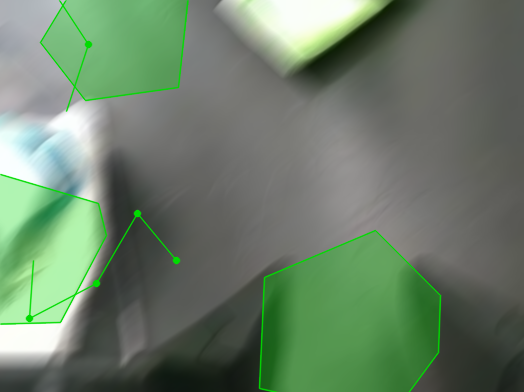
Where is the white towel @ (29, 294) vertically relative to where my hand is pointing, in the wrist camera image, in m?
Down: 0.053 meters.
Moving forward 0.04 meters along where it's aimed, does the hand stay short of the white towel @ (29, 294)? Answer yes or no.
Yes.
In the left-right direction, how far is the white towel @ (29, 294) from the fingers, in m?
Left: 0.163 meters.
